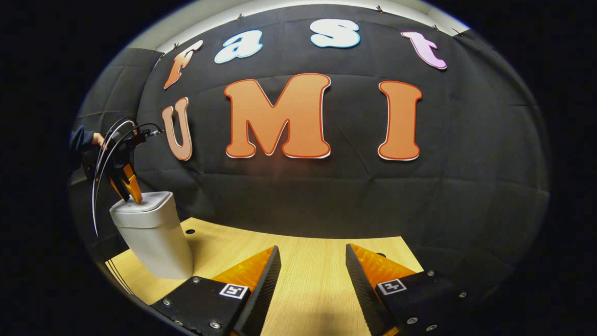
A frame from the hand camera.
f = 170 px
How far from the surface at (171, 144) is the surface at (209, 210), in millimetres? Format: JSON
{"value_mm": 377}
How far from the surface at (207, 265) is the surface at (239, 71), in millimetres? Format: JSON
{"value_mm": 738}
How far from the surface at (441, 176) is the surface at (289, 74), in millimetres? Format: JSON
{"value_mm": 627}
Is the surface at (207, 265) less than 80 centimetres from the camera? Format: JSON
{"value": true}
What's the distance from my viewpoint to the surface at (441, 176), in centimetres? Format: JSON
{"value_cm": 39.7}
